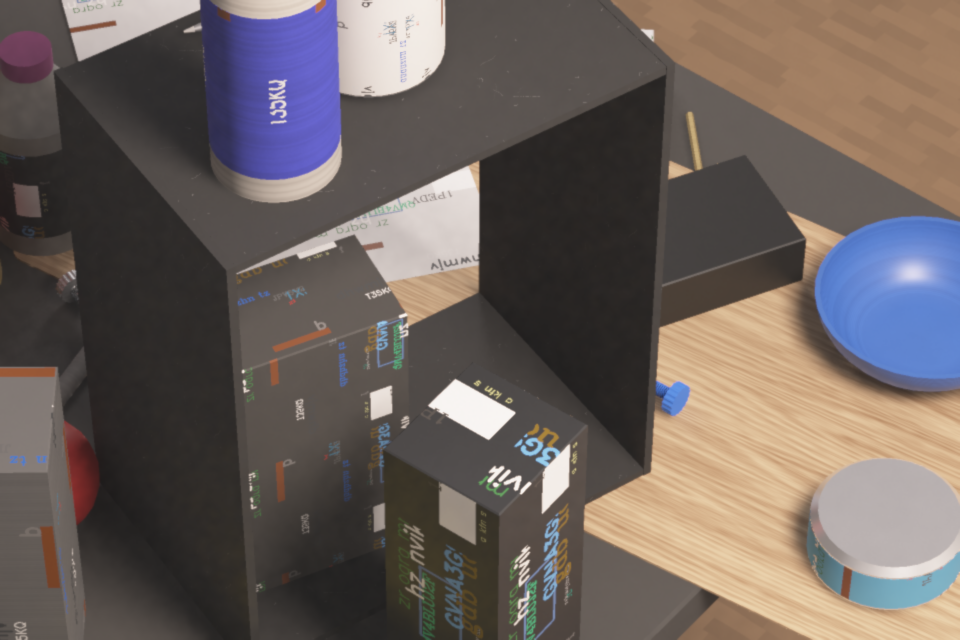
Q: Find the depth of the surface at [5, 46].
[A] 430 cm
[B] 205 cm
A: [B] 205 cm
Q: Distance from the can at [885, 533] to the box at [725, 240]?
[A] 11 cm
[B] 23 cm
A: [B] 23 cm
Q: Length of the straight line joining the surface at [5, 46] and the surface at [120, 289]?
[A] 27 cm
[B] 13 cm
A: [A] 27 cm
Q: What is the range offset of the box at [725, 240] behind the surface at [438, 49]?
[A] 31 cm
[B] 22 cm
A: [A] 31 cm
